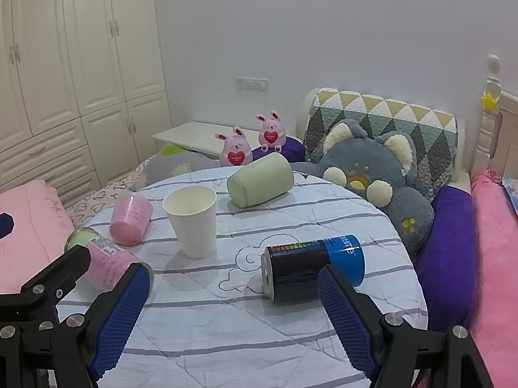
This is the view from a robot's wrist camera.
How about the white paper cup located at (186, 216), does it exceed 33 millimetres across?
yes
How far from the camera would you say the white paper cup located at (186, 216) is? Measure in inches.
12.5 inches
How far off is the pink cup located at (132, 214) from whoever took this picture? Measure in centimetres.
39.0 centimetres
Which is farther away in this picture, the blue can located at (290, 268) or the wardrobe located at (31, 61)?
the wardrobe
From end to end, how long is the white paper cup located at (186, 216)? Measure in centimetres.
10.0 centimetres
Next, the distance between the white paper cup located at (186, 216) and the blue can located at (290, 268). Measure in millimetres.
139 millimetres
